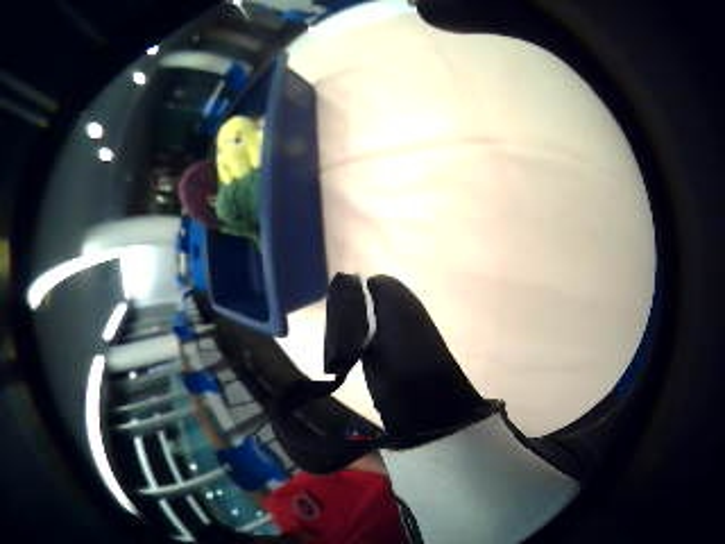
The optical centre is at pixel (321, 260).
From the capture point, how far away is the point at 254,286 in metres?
0.33

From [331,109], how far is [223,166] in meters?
0.18

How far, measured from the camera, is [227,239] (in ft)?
1.03

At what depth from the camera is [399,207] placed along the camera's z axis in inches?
6.39

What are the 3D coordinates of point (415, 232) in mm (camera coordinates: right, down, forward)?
(89, -27, 154)

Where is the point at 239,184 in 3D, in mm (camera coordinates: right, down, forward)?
(-118, -108, 223)

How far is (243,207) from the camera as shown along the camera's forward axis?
0.24 meters

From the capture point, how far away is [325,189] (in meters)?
0.22

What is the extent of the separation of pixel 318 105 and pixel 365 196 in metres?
0.18

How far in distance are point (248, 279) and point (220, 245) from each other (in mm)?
85

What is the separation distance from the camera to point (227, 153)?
208mm

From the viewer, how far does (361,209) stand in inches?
7.48

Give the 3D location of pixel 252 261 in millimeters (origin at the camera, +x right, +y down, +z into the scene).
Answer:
(-138, 2, 335)

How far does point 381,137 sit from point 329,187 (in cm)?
8.7

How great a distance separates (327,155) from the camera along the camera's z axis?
0.700 ft

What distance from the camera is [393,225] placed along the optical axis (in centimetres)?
16.8
